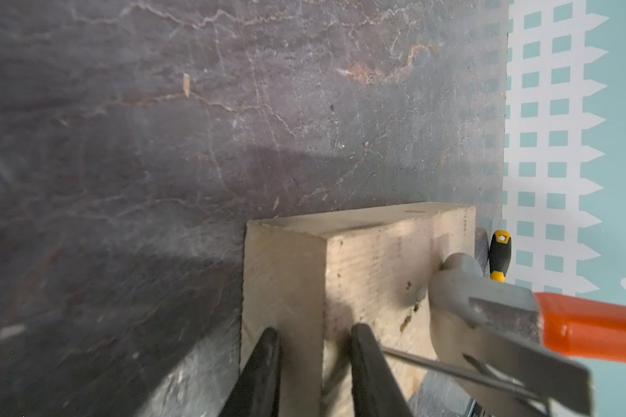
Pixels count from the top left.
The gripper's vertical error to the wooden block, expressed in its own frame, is 2.5 cm up.
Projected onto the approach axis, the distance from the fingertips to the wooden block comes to 0.6 cm.
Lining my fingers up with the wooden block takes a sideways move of 0.7 cm right.
